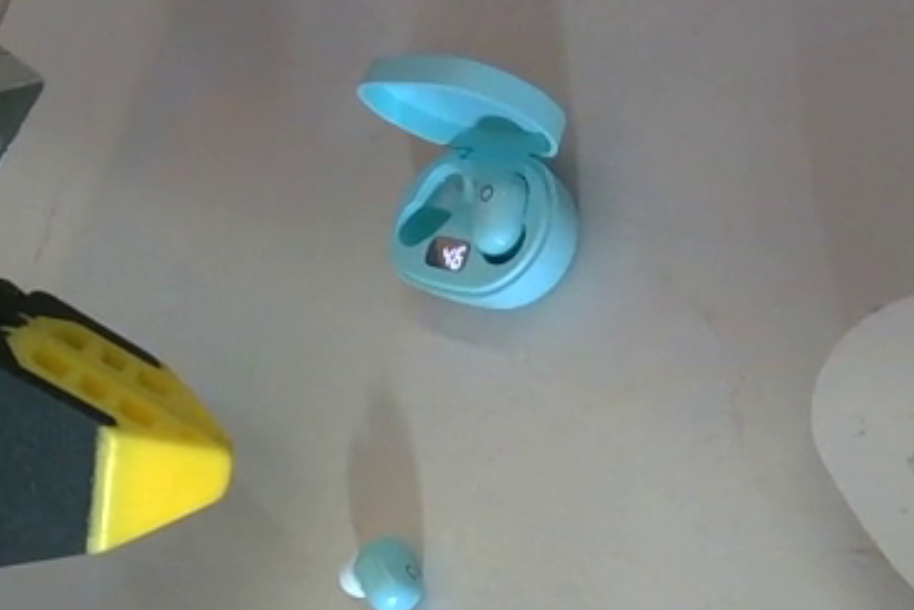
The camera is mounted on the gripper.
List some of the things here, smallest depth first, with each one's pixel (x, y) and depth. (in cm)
white earbud: [499, 197]; 24.3 cm
blue earbud charging case: [466, 108]; 25.2 cm

